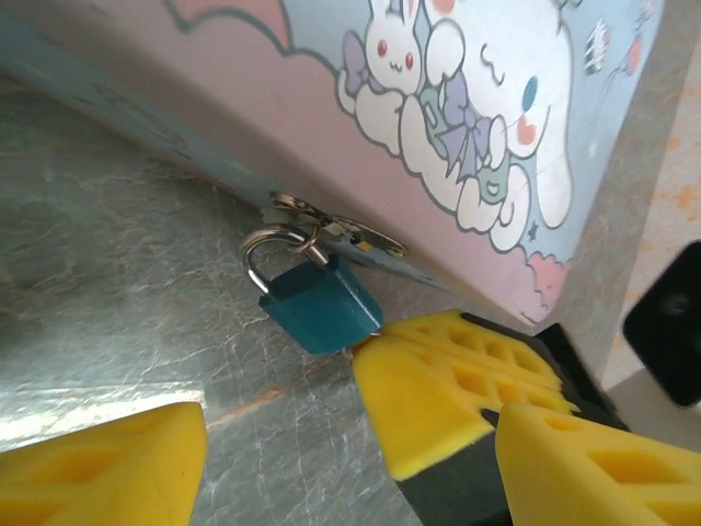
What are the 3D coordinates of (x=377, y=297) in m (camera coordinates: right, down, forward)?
(0.015, 0.015, 0.197)

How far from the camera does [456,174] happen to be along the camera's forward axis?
86mm

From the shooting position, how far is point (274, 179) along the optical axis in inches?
2.90

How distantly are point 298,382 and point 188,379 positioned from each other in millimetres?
48

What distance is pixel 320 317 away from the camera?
0.11 meters

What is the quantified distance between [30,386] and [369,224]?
9.7 cm

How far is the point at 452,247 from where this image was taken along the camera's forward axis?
0.303ft

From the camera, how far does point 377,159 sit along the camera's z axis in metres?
0.07

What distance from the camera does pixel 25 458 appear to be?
0.219 feet

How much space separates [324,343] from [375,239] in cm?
4.2

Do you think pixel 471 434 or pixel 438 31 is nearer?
pixel 438 31

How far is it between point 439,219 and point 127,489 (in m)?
0.07

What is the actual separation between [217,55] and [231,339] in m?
0.11

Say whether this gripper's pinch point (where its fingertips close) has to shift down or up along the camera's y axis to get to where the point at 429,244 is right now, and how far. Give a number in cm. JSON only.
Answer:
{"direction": "up", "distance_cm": 3.9}

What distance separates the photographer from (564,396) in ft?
0.45

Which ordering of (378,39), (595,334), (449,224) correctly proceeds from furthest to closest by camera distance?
(595,334) → (449,224) → (378,39)

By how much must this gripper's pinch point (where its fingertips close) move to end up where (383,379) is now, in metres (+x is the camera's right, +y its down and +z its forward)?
(0.010, -0.002, 0.030)

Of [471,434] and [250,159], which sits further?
[471,434]

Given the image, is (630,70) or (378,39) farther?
(630,70)

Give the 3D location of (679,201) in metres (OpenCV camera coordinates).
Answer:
(0.450, -0.085, 0.573)

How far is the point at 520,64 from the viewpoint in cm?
9.4

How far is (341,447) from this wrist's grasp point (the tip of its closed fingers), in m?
0.12

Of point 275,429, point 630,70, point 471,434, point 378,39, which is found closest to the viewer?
point 378,39

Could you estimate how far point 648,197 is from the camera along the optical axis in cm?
51.2

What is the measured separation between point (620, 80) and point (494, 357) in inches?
3.89

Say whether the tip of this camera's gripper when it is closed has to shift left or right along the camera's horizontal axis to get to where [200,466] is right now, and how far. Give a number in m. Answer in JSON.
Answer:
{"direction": "left", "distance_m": 0.032}

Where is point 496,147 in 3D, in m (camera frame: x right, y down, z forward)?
(0.033, -0.026, 0.095)
